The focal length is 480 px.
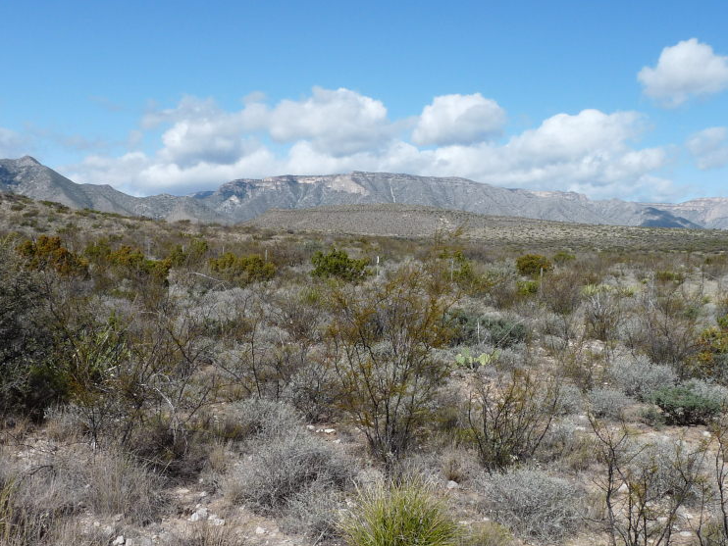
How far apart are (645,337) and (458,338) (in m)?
3.25

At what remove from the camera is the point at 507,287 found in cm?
1316

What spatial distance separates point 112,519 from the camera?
11.5ft

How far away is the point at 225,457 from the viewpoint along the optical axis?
453cm

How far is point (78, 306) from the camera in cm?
570

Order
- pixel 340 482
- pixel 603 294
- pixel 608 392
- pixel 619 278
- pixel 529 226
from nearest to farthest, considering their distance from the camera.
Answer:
pixel 340 482 < pixel 608 392 < pixel 603 294 < pixel 619 278 < pixel 529 226

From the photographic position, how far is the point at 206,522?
3.40 m

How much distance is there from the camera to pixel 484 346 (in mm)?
8274

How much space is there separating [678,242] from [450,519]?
4911cm

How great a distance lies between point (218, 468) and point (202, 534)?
1247 mm

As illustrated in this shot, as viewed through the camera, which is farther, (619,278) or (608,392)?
(619,278)

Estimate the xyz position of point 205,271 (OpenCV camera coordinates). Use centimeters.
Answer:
(-456, -3, 1405)

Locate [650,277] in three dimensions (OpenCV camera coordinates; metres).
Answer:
(8.54, 0.17, 14.09)

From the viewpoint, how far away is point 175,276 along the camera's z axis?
40.8ft

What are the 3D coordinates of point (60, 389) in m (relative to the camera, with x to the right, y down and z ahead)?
(-3.33, 1.30, 5.34)

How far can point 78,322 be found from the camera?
539cm

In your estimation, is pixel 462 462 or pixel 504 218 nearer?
pixel 462 462

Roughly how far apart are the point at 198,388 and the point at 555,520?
14.0 feet

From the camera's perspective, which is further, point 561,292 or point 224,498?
point 561,292

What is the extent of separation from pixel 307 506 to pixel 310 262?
15.9m

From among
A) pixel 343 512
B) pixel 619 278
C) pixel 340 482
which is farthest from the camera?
pixel 619 278

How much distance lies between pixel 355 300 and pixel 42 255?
10781 millimetres

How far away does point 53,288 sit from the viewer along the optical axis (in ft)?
19.3
